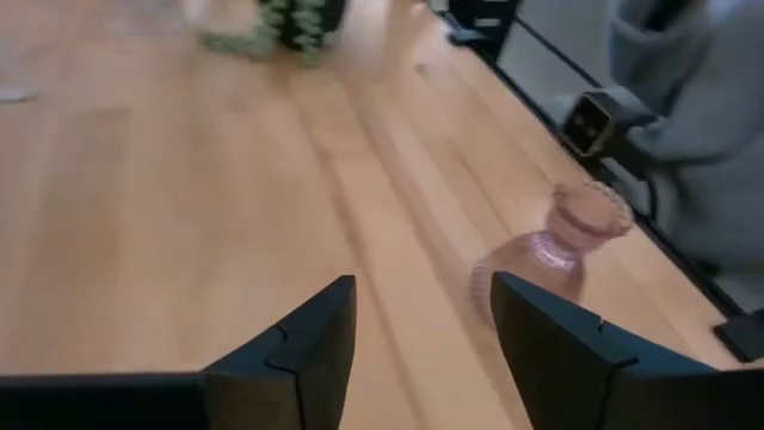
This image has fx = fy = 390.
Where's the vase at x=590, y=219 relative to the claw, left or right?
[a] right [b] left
a
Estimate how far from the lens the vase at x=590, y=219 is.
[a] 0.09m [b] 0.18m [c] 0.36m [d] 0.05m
b
